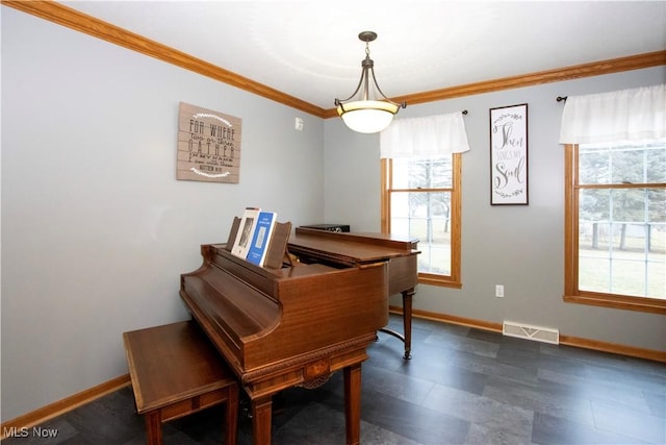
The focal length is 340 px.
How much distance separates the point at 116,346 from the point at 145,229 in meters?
0.84

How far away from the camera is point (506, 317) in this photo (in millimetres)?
3357

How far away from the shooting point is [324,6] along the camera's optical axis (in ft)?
6.67

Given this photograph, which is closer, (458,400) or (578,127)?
(458,400)

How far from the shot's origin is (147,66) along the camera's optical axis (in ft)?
8.15

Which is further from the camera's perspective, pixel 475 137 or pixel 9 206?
pixel 475 137

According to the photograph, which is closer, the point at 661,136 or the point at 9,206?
the point at 9,206

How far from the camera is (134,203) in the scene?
2.43m

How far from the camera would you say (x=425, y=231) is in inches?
150

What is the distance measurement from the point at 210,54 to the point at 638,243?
12.8 ft

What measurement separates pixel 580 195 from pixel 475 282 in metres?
1.25

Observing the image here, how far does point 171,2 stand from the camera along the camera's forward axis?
2.01 metres

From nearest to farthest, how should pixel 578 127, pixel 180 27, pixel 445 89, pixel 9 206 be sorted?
pixel 9 206 → pixel 180 27 → pixel 578 127 → pixel 445 89

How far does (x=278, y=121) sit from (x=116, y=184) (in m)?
1.80

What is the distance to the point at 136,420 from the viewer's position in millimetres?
2018

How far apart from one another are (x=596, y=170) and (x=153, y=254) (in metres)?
3.80

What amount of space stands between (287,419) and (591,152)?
3.29 meters

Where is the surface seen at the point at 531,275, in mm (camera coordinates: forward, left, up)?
(3234, -1911, -512)

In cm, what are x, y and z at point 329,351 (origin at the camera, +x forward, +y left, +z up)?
(151, 2, -58)

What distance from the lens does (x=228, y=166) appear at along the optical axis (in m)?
3.06

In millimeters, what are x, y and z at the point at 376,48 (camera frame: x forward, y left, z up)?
(2559, -329, 1325)

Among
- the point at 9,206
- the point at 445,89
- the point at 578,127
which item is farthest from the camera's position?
the point at 445,89

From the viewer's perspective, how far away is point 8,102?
1868 mm
